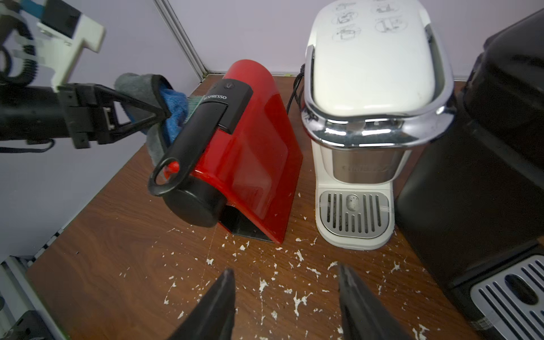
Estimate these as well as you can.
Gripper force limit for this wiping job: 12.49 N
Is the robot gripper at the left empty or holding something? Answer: Holding a cloth
Quick one: fingertip distance to the cloth seen at (173, 109)? Answer: Roughly 0.300 m.
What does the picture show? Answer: Red, white and black machines stand on a brown surface scattered with pale bits, while a robot gripper holds a cloth at the red one.
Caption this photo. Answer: A robot arm holds a cloth against a red coffee machine on a wooden table.
How distant is the crumbs seen at (297, 255) from the gripper fingertips? Answer: About 0.225 m.
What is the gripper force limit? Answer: The gripper force limit is 12.49 N.
how much to nudge the hand left or right for the red machine seen at (253, 147) Answer: About 0.035 m left, I think.
